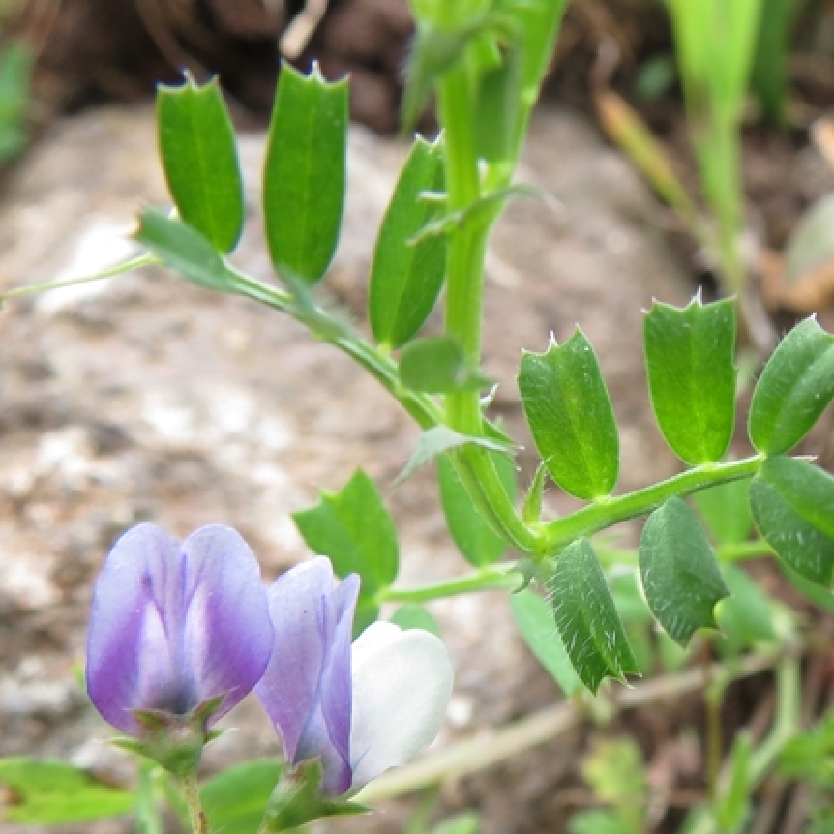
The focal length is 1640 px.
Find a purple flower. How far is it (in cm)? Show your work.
Position in the image: (349, 682)
Edge pixels: (285, 573), (397, 765)
Apparent size = √((397 − 285)² + (765 − 573)²) = 222 px
Actual size ≈ 1.5 cm
Distance = focal length × actual size / apparent size = 1640 × 1.5 / 222 = 11.1 cm
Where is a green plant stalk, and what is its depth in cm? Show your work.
Position in the image: (343, 343)
Edge pixels: (231, 269), (442, 418)
Apparent size = √((442 − 231)² + (418 − 269)²) = 258 px
Actual size ≈ 1.8 cm
Distance = focal length × actual size / apparent size = 1640 × 1.8 / 258 = 11.4 cm
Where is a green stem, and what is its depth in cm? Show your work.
Position in the image: (471, 300)
Edge pixels: (451, 68), (509, 544)
Apparent size = √((509 − 451)² + (544 − 68)²) = 480 px
Actual size ≈ 3.3 cm
Distance = focal length × actual size / apparent size = 1640 × 3.3 / 480 = 11.3 cm
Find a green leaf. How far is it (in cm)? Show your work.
Position in the image: (306, 173)
Edge pixels: (300, 281), (314, 66)
Apparent size = √((314 − 300)² + (281 − 66)²) = 215 px
Actual size ≈ 1.6 cm
Distance = focal length × actual size / apparent size = 1640 × 1.6 / 215 = 12.2 cm
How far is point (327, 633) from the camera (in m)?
0.109
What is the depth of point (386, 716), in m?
0.109
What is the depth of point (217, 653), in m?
0.108
